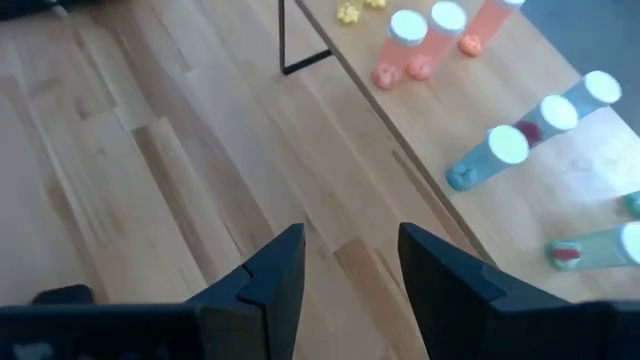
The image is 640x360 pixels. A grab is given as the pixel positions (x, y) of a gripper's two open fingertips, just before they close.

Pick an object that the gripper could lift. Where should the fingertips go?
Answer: [[459, 136], [503, 190]]

